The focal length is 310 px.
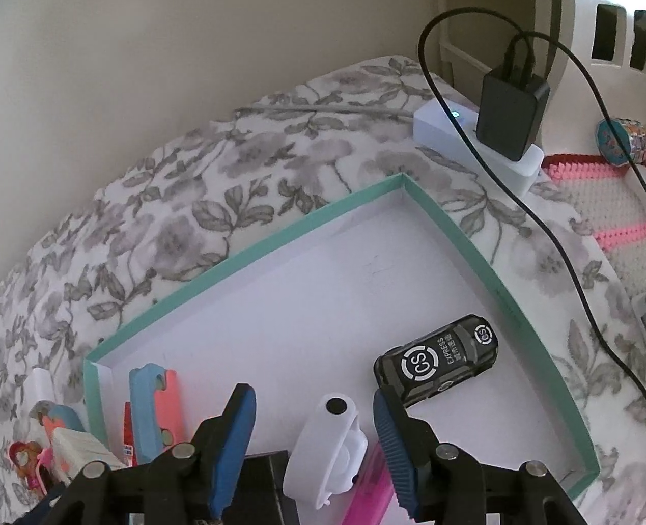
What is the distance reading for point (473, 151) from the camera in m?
0.198

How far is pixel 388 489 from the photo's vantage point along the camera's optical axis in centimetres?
12.9

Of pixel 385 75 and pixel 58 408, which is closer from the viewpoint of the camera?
pixel 58 408

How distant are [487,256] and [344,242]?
0.102 m

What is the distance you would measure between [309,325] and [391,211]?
10.3 centimetres

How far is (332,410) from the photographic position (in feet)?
0.452

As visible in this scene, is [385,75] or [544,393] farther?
[385,75]

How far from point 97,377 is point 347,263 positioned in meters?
0.221

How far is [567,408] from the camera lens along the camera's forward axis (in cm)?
11.8

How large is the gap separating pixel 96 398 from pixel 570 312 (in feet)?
1.173

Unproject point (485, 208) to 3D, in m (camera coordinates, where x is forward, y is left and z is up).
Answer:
(0.218, -0.125, 0.046)

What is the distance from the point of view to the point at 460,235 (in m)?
0.178

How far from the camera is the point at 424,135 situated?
254 mm

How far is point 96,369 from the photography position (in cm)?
19.9

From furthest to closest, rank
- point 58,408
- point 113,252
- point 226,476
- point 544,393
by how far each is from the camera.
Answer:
point 113,252 → point 58,408 → point 544,393 → point 226,476

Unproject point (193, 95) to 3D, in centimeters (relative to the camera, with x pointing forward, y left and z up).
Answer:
(37.9, 17.9, 24.7)

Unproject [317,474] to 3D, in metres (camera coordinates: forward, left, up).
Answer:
(0.111, 0.002, -0.090)

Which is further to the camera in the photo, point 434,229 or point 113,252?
point 113,252

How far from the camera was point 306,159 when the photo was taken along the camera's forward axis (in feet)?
0.925

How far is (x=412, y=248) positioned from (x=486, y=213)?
0.231 feet

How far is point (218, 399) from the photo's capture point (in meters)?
0.183

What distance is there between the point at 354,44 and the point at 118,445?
0.552m

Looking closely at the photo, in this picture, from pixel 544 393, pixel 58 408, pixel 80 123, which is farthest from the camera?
pixel 80 123
